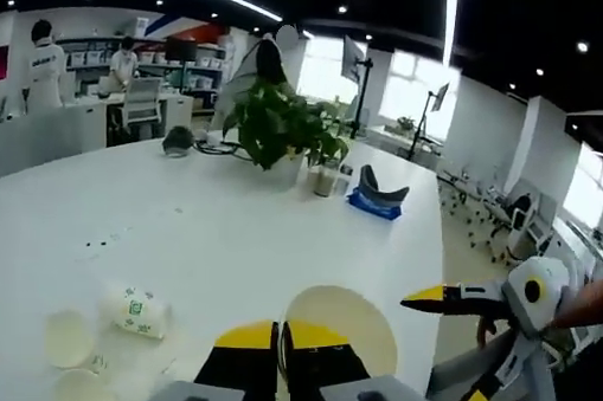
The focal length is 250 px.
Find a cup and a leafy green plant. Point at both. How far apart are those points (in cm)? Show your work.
Cup: pixel (133, 309), depth ≈ 24.1 cm
Leafy green plant: pixel (277, 125), depth ≈ 64.8 cm
Offset in the image plane ≈ 37.3 cm
Depth offset = 64.8 - 24.1 = 40.7 cm
Distance = √(offset in the image plane² + depth offset²) = √(37.3² + 40.7²) = 55.2 cm
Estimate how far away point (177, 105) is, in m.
2.736
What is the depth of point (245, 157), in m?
0.970
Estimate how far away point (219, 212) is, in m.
0.584
